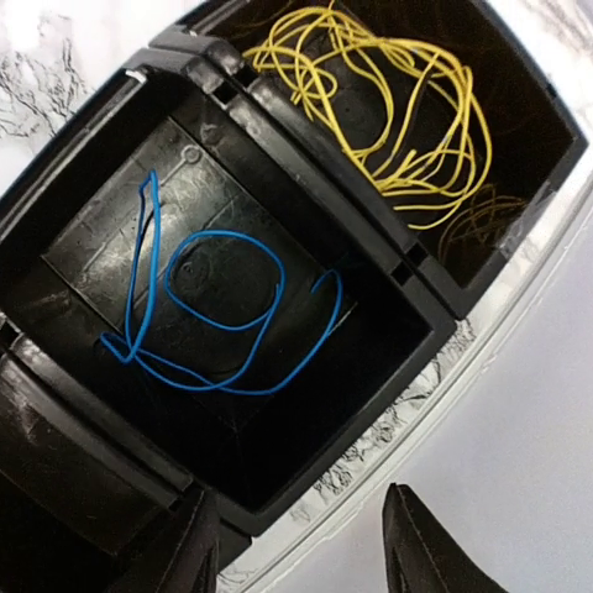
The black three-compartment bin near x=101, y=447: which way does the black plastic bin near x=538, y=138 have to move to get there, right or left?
Left.
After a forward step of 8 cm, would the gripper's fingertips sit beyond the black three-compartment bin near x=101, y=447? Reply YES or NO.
YES.
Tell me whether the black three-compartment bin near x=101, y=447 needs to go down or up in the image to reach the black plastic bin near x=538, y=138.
Up.
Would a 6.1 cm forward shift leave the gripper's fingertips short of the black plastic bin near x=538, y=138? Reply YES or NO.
YES.
